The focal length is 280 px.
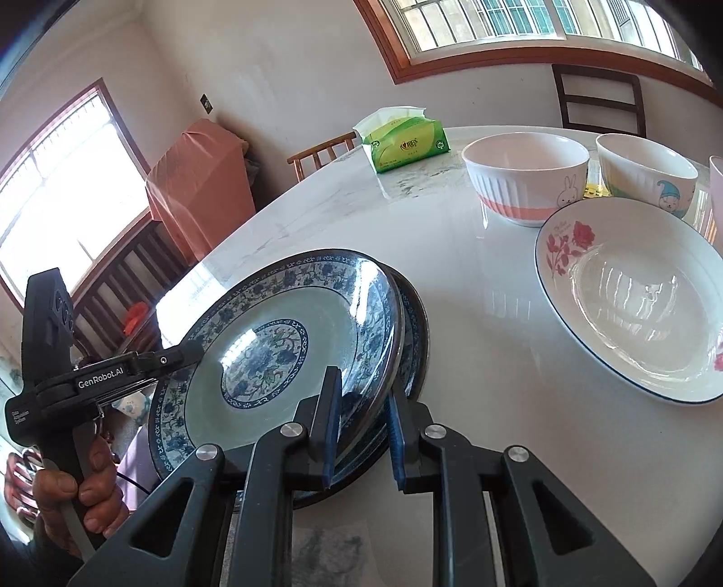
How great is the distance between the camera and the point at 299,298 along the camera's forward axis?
209mm

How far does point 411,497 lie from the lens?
10.7cm

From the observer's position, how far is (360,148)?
657 mm

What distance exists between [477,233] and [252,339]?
8.27 inches

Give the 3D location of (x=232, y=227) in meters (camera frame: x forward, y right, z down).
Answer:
(1.990, -1.018, -0.639)

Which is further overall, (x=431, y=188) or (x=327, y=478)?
(x=431, y=188)

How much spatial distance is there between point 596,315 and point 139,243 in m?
3.003

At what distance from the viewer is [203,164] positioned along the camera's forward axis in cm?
171.3

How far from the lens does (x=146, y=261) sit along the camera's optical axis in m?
2.075

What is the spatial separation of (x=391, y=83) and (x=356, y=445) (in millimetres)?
1400

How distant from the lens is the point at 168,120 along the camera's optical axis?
6.044 ft

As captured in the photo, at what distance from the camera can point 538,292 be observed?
157 mm

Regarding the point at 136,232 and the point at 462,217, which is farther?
the point at 136,232

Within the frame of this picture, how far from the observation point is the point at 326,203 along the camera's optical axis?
0.421 meters

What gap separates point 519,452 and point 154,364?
21.7cm

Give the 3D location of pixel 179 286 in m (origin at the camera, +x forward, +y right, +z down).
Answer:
(0.474, -0.365, -0.043)

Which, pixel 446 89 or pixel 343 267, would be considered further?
pixel 446 89

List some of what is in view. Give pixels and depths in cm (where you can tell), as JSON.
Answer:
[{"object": "blue floral plate", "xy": [289, 343], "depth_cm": 18.8}, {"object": "green tissue pack", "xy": [407, 145], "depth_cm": 39.2}, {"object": "white rose plate", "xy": [633, 298]}, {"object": "gnome bowl", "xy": [646, 174]}, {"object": "rabbit bowl", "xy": [527, 179], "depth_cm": 15.3}]
